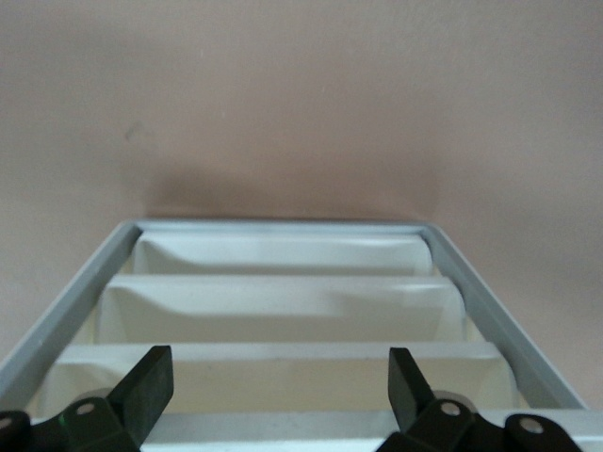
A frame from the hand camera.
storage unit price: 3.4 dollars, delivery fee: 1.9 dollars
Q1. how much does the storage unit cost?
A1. 3.4 dollars

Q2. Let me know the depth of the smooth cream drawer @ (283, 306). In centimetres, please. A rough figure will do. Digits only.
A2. 27

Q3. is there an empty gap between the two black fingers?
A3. yes, nothing's held there

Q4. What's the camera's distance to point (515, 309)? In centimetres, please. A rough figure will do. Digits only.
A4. 40

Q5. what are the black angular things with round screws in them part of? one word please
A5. gripper

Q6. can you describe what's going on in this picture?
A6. a white, stepped plastic-looking unit with a grey frame stands against a plain beige-pink background. two black gripper fingers poke in from the bottom corners. nothing is being held between them.

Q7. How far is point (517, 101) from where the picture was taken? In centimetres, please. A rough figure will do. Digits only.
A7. 29

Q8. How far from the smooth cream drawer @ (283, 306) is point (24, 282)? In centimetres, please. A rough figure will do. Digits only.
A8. 28

